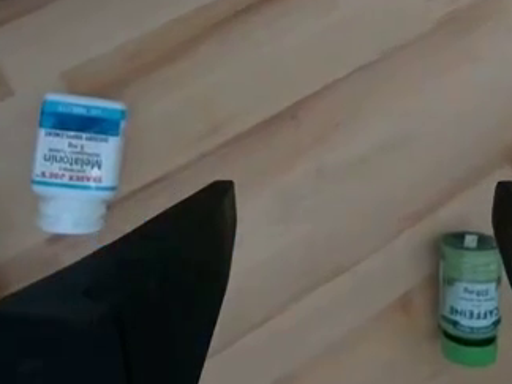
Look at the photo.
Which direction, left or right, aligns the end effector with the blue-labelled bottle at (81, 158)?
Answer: left
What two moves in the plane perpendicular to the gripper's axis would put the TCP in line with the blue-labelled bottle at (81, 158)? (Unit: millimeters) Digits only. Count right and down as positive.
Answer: -157, 73
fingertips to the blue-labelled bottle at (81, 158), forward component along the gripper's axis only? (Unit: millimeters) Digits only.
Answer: 184
